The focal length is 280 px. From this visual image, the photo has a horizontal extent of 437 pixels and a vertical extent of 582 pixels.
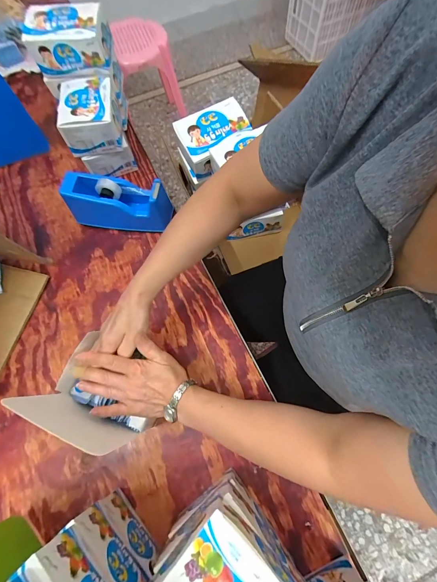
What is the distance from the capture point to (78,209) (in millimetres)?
593

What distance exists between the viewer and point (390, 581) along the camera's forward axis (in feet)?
2.830

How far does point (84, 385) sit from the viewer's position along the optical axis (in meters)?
0.415

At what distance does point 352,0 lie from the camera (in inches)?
57.69

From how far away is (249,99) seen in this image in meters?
1.706

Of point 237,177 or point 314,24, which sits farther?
point 314,24

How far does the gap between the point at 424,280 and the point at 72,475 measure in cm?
55.8

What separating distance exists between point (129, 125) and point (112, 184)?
0.302m

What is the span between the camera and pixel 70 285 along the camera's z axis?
591 mm

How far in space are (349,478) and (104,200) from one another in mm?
573

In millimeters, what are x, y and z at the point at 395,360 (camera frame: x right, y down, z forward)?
(131, 52, 208)

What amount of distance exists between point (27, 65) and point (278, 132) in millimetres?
1090

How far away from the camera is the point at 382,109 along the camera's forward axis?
195mm

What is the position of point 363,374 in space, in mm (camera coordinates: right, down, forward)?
(123, 70, 239)

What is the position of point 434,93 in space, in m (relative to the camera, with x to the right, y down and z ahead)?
(0.132, -0.121, 0.167)

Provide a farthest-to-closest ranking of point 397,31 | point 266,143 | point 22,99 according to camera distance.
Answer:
point 22,99 > point 266,143 > point 397,31

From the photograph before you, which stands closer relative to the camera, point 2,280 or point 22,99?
point 2,280

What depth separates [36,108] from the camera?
0.885 m

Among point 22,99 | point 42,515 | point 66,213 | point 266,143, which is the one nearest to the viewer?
point 266,143

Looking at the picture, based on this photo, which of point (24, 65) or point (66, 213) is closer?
point (66, 213)

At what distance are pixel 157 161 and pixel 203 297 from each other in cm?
131.9

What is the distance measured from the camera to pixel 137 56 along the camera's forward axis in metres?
1.276

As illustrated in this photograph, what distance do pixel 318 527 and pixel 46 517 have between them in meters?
0.414
